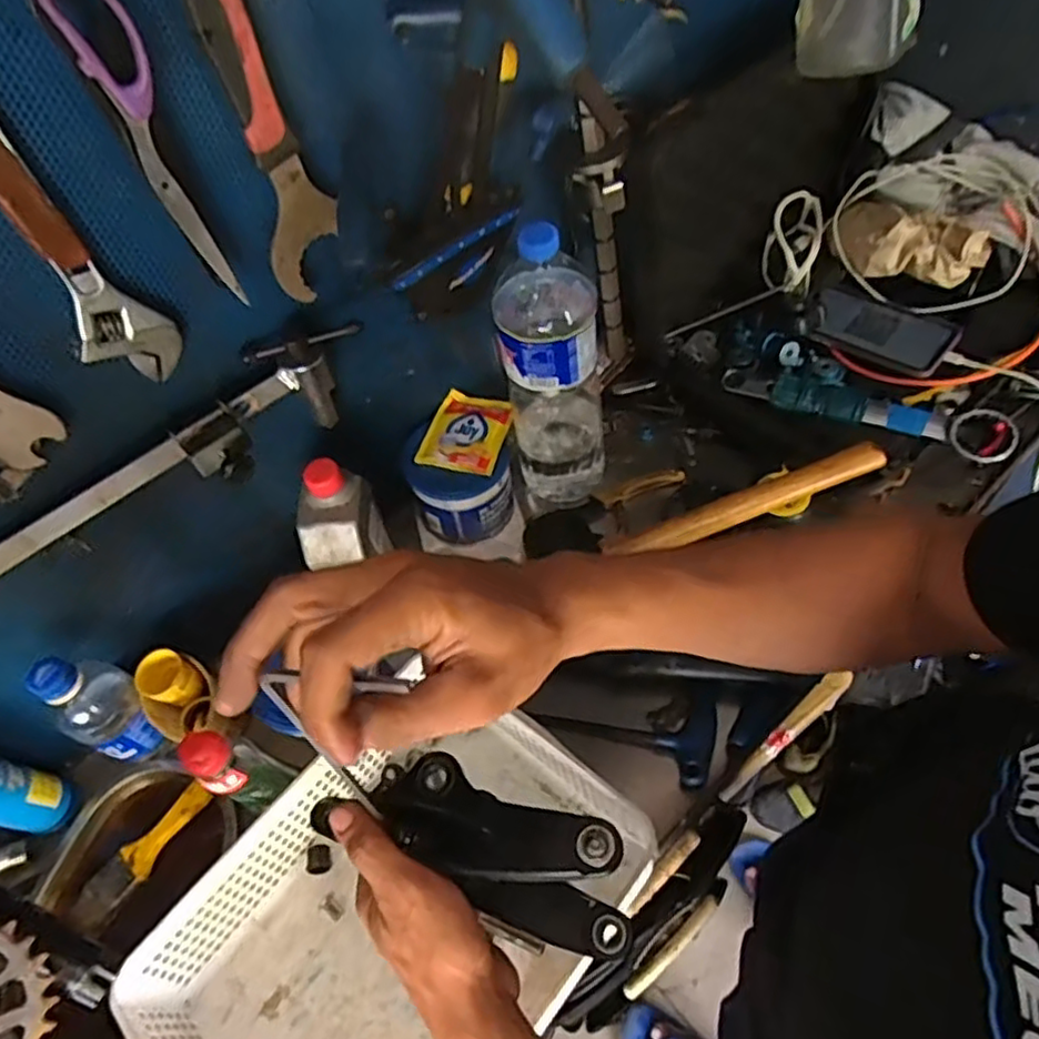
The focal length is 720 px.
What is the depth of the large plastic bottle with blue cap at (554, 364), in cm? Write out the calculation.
Opposite edges: (540, 220), (554, 509)
Physical span ≈ 27.0 cm
Apparent span = √((554 − 540)² + (509 − 220)²) = 289 px
Distance = focal length × physical span / apparent span = 720 × 27.0 / 289 = 67.3 cm
